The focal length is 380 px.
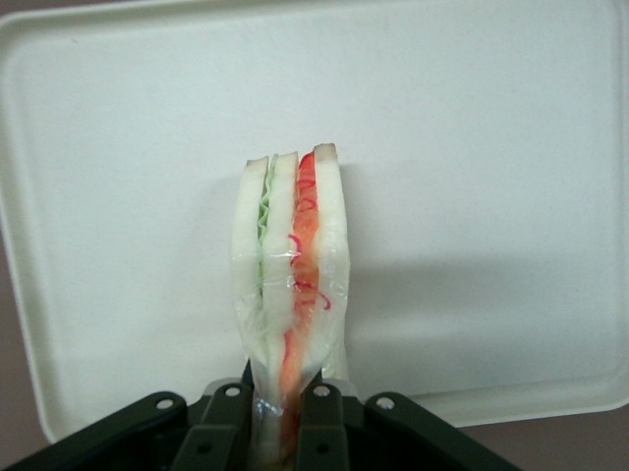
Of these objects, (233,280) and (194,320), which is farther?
(194,320)

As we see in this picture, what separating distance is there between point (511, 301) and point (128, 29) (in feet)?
0.92

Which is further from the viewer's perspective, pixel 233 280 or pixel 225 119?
pixel 225 119

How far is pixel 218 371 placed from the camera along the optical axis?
0.784 feet

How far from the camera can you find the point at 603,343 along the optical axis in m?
0.24

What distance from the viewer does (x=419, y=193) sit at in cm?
22.8

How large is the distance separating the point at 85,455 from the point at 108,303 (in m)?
0.16

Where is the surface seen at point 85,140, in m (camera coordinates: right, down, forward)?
(-0.137, -0.059, 0.223)

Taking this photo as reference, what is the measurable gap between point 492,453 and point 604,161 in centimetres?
21.4

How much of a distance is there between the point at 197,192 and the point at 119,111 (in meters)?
0.07

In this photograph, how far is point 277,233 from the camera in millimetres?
142

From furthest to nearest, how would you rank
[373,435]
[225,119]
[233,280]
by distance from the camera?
1. [225,119]
2. [233,280]
3. [373,435]

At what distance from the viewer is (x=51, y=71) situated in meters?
0.22

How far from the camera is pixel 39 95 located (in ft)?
0.72

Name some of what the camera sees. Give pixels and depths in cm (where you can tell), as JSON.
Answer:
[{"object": "wrapped sandwich", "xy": [292, 266], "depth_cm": 13.4}, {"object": "tray", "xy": [490, 147]}]

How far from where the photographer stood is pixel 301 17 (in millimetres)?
217

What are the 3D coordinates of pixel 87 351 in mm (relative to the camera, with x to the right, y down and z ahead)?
(-143, 69, 236)

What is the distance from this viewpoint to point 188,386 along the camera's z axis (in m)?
0.24
